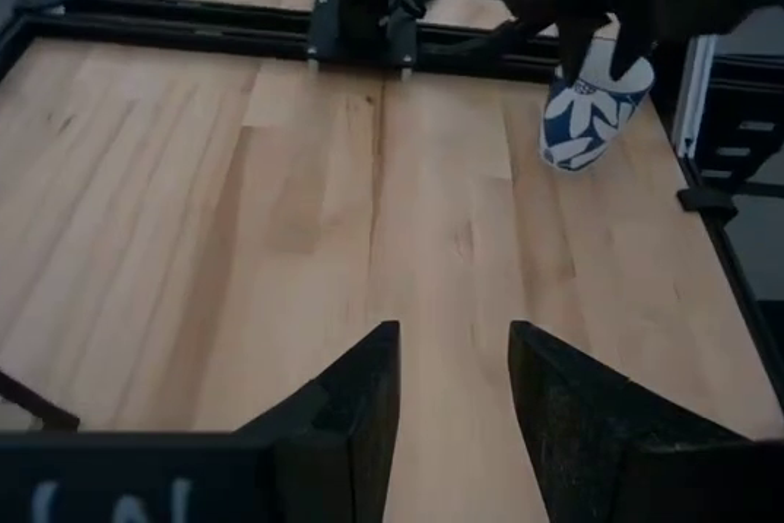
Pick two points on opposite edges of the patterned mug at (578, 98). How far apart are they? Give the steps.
Actual span ≈ 7.6 cm
Edge pixels: (553, 81), (621, 128)
Apparent span = sqrt((621 - 553)^2 + (128 - 81)^2) = 83 px
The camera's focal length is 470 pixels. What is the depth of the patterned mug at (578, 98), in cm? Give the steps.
Distance from the camera = focal length * actual span / apparent span = 470 * 7.6 / 83 = 43.0 cm
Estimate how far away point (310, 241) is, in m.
0.41
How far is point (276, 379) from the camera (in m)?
0.34
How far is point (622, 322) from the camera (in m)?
0.41
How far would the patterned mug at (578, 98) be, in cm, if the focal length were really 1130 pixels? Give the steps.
Distance from the camera = focal length * actual span / apparent span = 1130 * 7.6 / 83 = 103.5 cm
